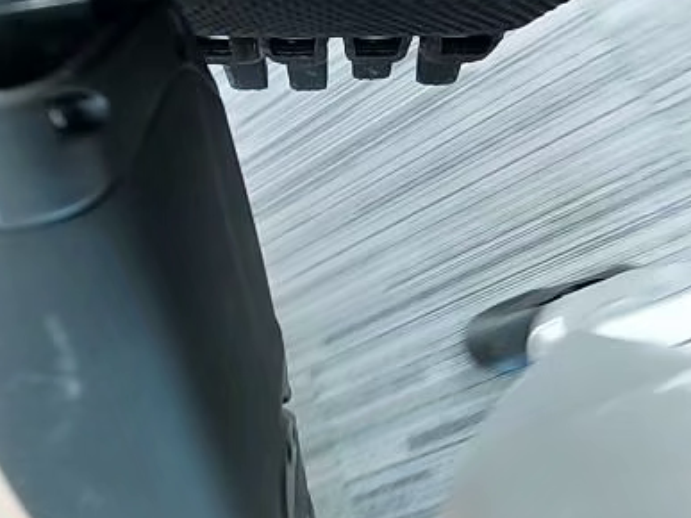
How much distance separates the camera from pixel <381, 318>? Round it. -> 27 inches
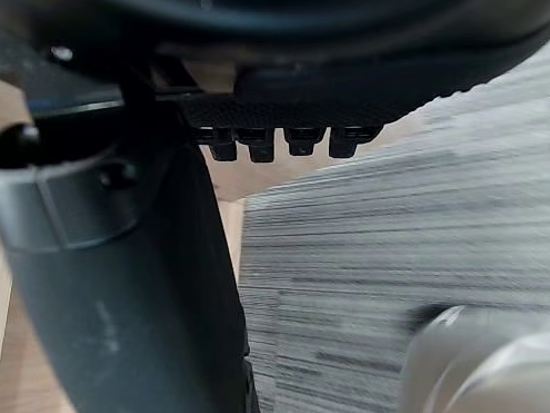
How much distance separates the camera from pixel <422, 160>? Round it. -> 24 inches
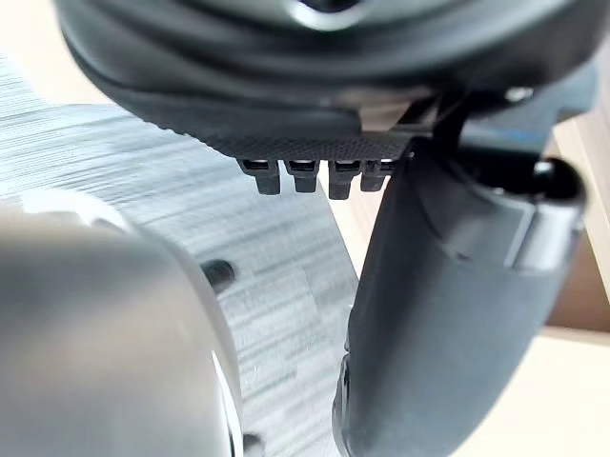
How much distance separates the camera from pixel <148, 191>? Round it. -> 22 inches
